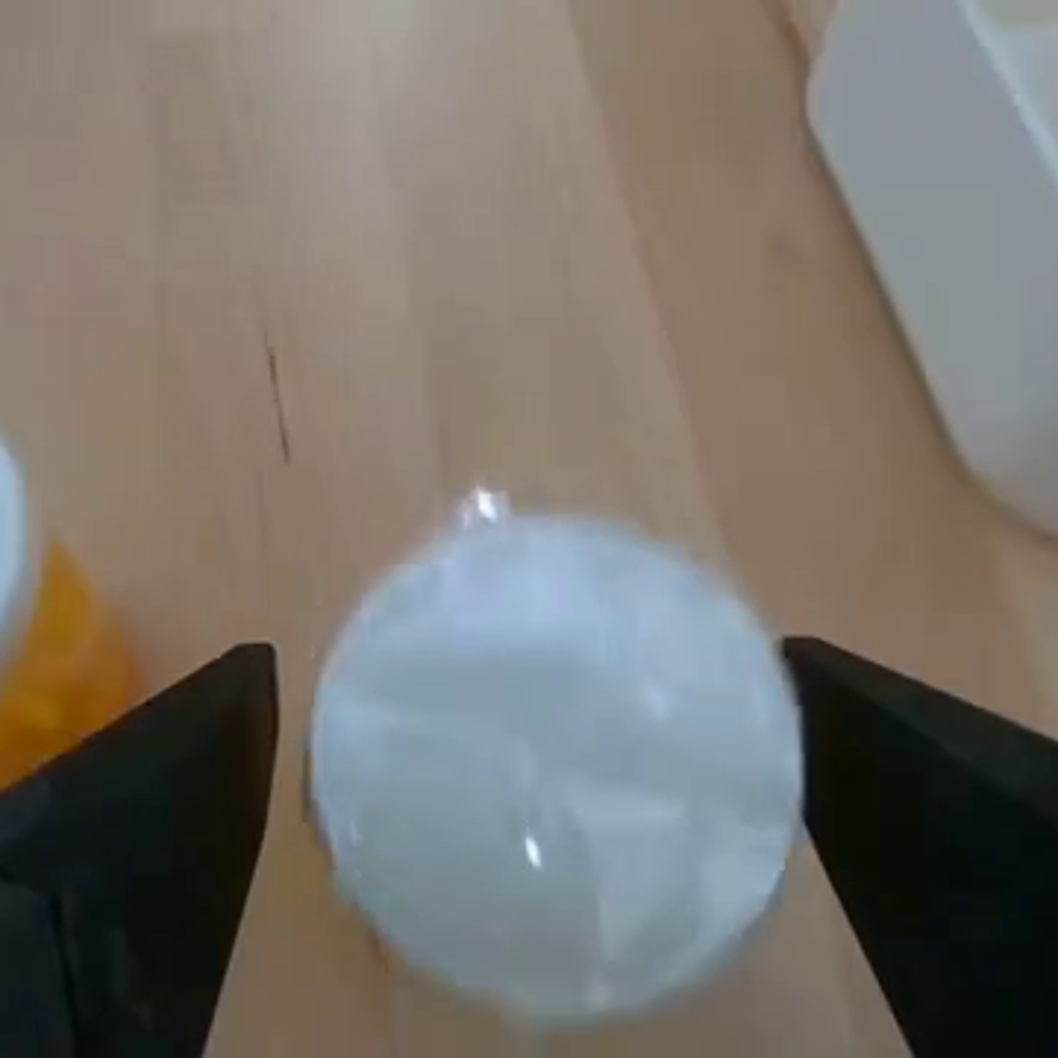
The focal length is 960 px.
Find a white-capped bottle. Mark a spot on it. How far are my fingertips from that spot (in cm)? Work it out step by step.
Where the fingertips would meet: at (543, 694), depth ≈ 10.9 cm
White-capped bottle: at (562, 768), depth ≈ 8.7 cm
Ahead = object depth - fingertip depth = 8.7 - 10.9 = -2.2 cm
Right of the fingertips ≈ 0.0 cm
Down from the fingertips ≈ 0.3 cm
Straight-line distance = √(ahead² + right² + down²) = √((-2.2)² + 0.0² + 0.3²) = 2.2 cm
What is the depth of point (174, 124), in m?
0.192
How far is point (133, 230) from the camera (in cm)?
18.1
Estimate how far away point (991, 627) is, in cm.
16.0
